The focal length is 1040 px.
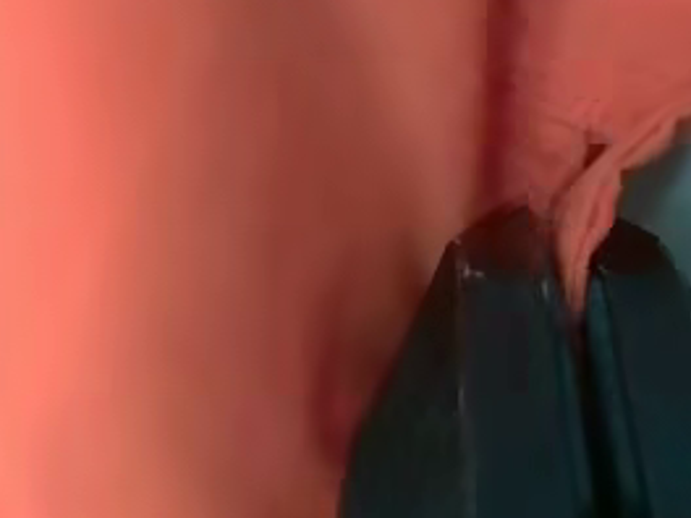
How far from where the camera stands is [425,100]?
0.089 m

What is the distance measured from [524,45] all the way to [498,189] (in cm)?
1.3

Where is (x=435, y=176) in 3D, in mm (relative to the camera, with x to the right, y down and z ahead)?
(8, -7, 90)

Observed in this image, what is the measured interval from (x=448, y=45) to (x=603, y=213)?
0.070ft

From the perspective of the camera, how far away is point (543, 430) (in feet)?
0.216

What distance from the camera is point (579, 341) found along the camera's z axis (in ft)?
0.239

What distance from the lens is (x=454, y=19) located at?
8.8cm

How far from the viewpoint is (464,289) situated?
0.246 ft

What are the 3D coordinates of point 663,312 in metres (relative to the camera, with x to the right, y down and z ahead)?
(0.022, 0.004, 0.072)

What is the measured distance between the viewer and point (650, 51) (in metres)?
0.085

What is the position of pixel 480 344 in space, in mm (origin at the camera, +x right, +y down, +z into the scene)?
(9, 6, 71)

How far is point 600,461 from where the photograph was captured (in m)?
0.067

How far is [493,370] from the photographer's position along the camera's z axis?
7.0 centimetres

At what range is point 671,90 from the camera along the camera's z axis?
84 millimetres

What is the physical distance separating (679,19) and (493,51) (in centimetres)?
1.6
